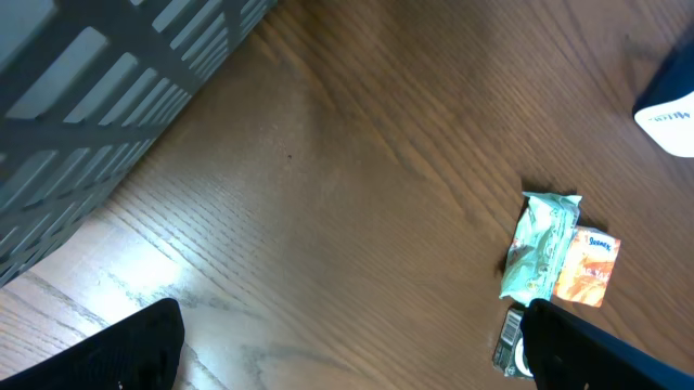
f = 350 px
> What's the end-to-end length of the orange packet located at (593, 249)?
7.5 centimeters end to end.
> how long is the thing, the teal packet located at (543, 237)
It measures roughly 10.9 centimeters.
